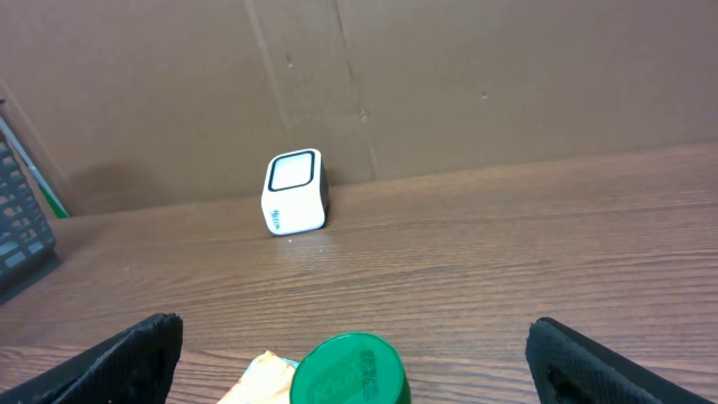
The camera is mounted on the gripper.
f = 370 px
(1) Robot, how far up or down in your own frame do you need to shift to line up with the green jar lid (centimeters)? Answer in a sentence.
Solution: It's 10.1 cm down.
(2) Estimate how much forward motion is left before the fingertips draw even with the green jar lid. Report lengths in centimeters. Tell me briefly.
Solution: Around 7.4 cm to go.
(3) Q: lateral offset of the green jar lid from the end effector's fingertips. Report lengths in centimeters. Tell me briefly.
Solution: Probably 0.3 cm left.
